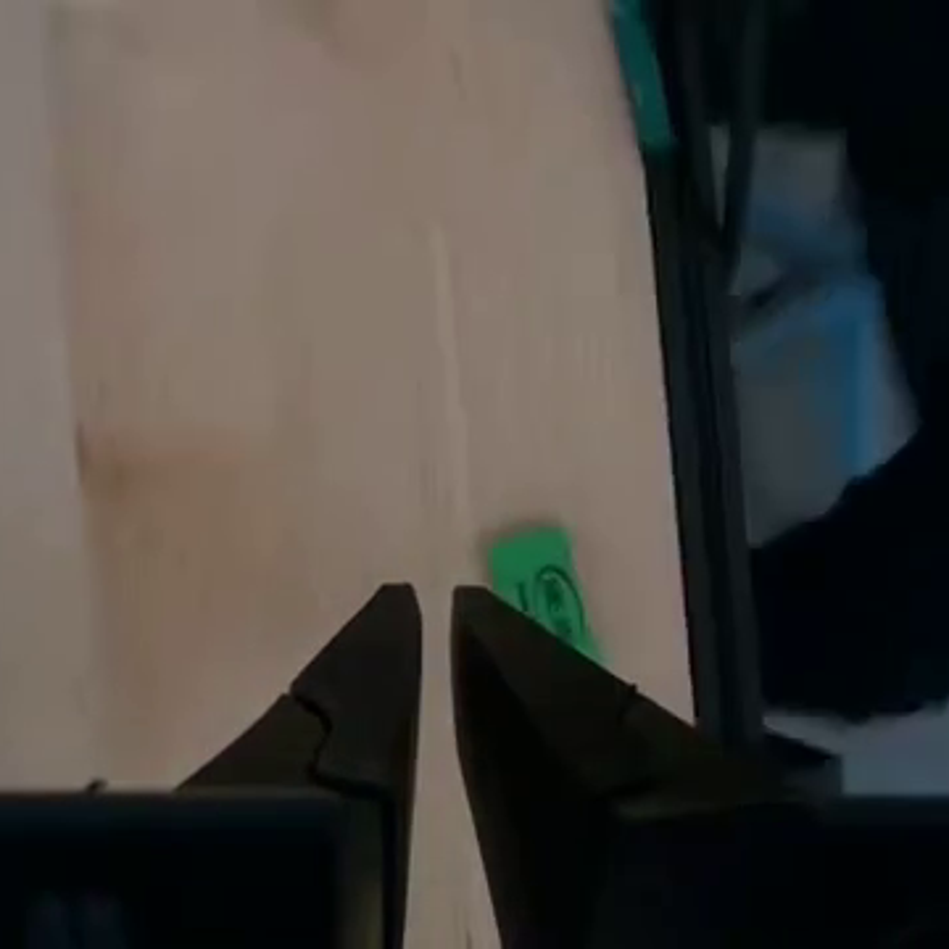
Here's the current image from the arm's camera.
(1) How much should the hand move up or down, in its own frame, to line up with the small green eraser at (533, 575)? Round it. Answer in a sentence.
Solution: The up/down move of the end effector in its own frame that lines it up with the small green eraser at (533, 575) is 5 centimeters down.
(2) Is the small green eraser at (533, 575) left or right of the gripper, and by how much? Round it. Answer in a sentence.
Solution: I need to move sideways to line up with the small green eraser at (533, 575), and the move is 3 centimeters right.
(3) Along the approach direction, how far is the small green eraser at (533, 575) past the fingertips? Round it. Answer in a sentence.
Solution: Measured along the approach axis, the fingertips are short of the small green eraser at (533, 575) by 11 centimeters.
